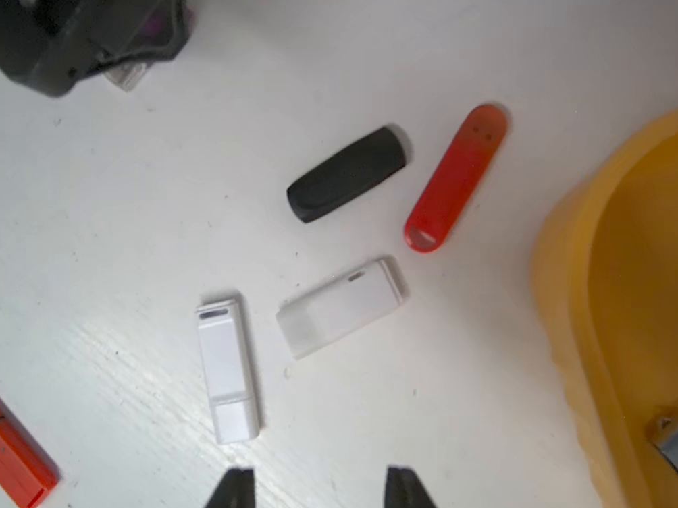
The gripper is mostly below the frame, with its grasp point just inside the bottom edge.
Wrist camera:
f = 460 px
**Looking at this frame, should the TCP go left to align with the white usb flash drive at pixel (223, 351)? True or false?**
true

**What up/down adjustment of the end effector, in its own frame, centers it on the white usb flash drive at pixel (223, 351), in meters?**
down 0.041

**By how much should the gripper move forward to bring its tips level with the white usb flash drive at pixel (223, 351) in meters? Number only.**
0.091

